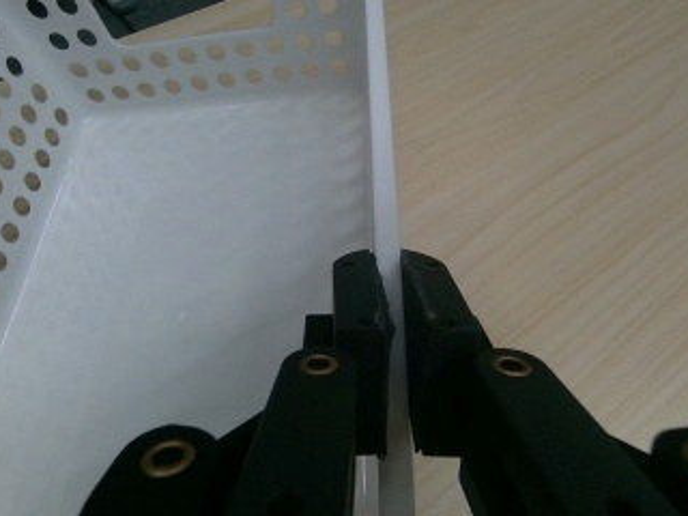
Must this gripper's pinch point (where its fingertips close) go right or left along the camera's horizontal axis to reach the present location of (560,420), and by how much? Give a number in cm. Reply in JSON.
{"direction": "right", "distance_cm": 1.8}

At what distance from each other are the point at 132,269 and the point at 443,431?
0.589 ft

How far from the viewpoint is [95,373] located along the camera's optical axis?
192mm

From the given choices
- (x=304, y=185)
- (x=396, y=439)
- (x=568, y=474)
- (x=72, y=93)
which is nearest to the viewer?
(x=568, y=474)

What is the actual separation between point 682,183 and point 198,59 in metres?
0.266

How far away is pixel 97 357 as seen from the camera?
0.195 meters

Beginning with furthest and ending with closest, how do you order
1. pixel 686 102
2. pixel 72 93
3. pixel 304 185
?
1. pixel 686 102
2. pixel 72 93
3. pixel 304 185

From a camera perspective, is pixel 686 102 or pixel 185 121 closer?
pixel 185 121

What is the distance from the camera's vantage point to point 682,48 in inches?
12.38

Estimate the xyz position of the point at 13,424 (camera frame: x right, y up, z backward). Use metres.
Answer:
(-0.131, -0.066, -0.184)

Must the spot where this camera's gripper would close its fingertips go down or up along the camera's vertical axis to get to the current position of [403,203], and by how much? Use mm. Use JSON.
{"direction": "up", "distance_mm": 35}

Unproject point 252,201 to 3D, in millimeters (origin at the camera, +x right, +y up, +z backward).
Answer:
(-44, 28, -227)

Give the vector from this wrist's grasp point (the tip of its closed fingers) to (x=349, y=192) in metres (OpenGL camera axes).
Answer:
(-0.007, 0.039, -0.108)

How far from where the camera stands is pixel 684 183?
25.3 centimetres

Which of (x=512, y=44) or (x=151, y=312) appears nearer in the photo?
(x=151, y=312)

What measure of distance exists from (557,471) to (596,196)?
0.229m

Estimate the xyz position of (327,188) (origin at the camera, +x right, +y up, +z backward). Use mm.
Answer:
(-8, 33, -224)

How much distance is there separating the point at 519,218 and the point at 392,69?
4.89 inches

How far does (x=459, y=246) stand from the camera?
0.736 feet

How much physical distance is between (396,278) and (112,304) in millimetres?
158

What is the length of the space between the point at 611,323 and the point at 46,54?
0.979 feet

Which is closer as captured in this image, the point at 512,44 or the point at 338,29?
the point at 338,29

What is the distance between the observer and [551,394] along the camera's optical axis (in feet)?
0.209

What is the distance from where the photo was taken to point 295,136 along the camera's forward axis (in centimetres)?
24.2

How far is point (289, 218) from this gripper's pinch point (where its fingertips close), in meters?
0.114

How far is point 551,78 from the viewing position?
29.1 centimetres

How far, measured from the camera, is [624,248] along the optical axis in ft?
0.751
